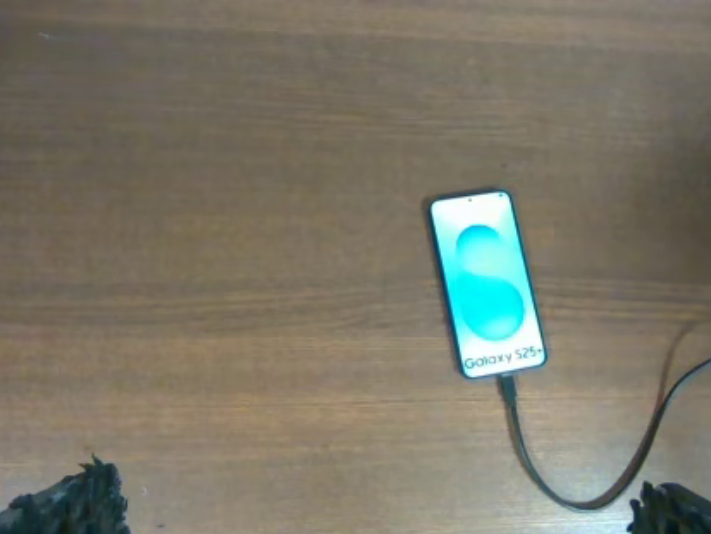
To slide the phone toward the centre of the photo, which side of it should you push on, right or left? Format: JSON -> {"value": "right"}
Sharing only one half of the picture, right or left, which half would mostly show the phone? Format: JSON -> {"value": "right"}
